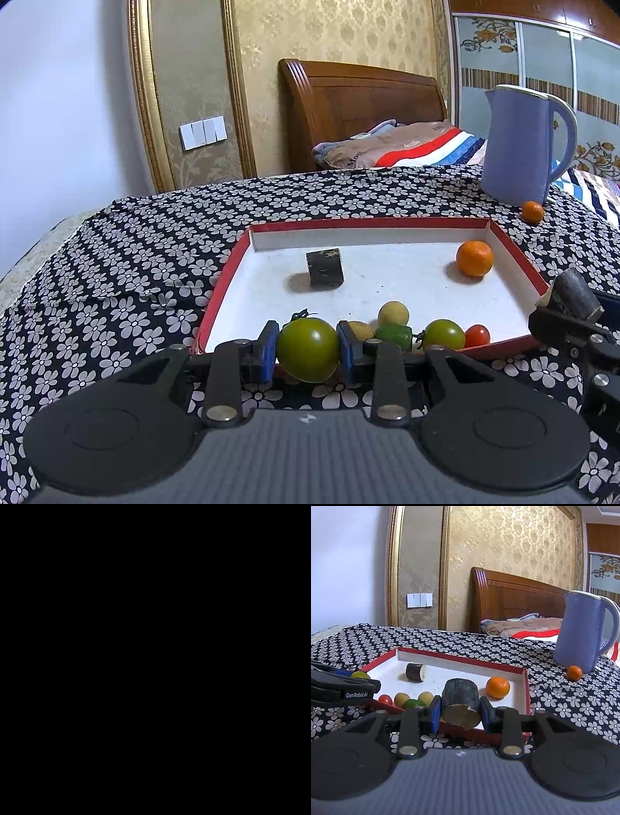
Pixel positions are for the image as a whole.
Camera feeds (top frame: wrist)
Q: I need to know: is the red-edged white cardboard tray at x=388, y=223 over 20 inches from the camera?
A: No.
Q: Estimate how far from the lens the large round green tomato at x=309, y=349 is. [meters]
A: 0.130 meters.
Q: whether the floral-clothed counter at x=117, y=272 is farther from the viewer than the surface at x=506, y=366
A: Yes.
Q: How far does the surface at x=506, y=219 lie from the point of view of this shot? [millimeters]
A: 401 millimeters.
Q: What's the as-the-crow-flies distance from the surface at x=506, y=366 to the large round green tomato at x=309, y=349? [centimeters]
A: 18.6 centimeters.
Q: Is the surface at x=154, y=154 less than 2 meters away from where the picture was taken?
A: Yes.
